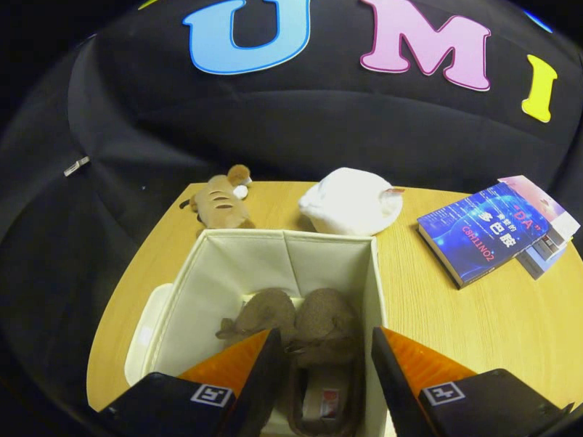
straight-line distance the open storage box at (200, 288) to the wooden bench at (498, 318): 46 centimetres
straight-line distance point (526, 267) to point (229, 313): 57 centimetres
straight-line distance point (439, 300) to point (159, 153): 84 centimetres
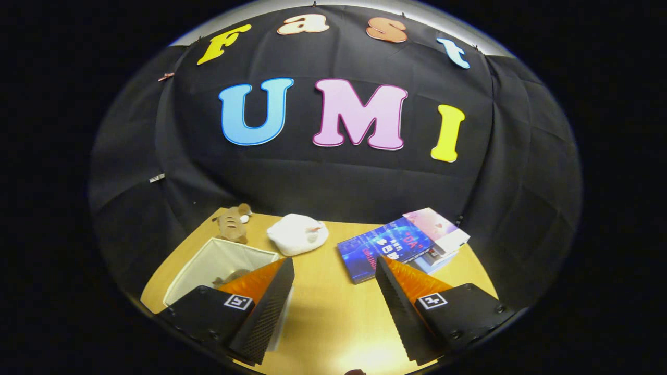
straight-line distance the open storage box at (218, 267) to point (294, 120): 62 centimetres
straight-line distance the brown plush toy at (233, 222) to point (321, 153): 46 centimetres
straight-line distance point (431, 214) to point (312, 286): 52 centimetres
